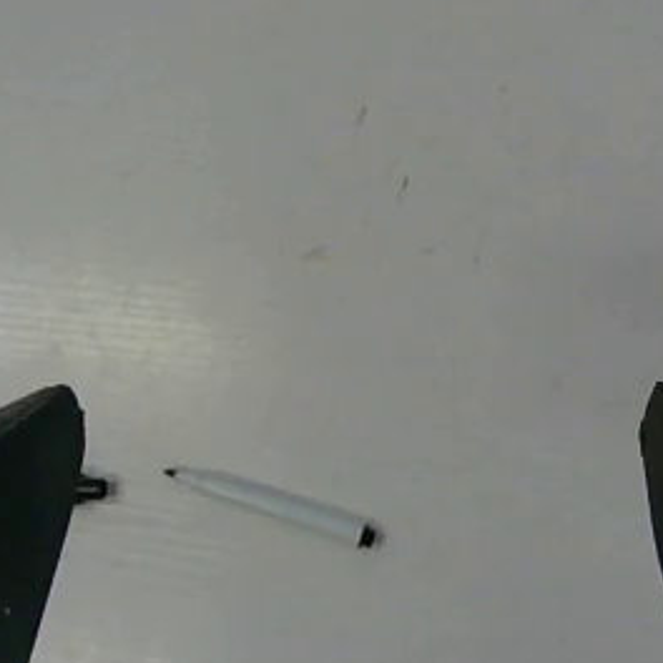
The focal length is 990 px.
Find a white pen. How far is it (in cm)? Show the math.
Position in the image: (274, 503)
Endpoints: (178, 468), (379, 538)
Size in pixels = sqrt((379 - 178)^2 + (538 - 468)^2) = 213 px
Physical size: about 8.6 cm
Depth = focal length * physical size / size in pixels = 990 * 8.6 / 213 = 40.0 cm
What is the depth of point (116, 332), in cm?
41.1
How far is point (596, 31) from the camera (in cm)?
42.4
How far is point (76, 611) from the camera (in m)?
0.39
